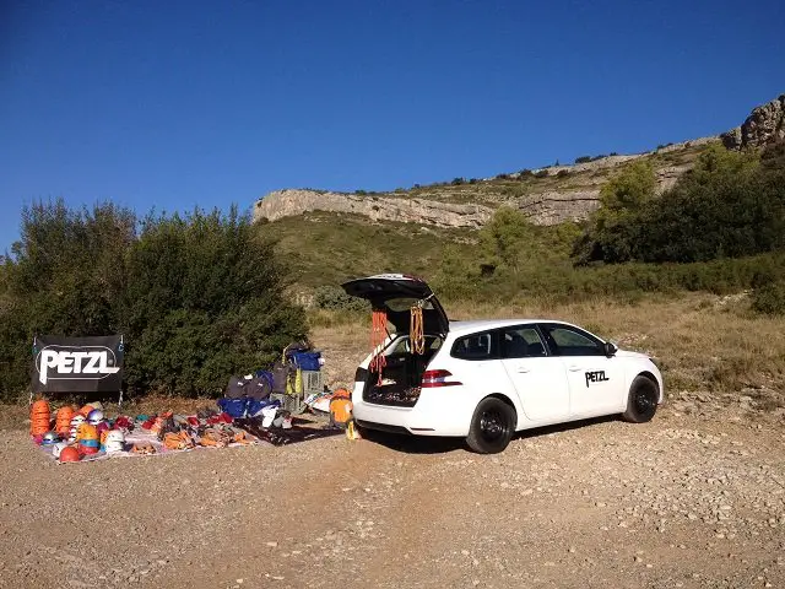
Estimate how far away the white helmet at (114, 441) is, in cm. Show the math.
Opposite edges: (114, 429), (114, 453)
True span ≈ 30.0 cm
Span in the image = 453 - 429 = 24 px
Focal length ≈ 650 px
Depth = focal length * true span / span in the image = 650 * 30.0 / 24 = 812.5 cm
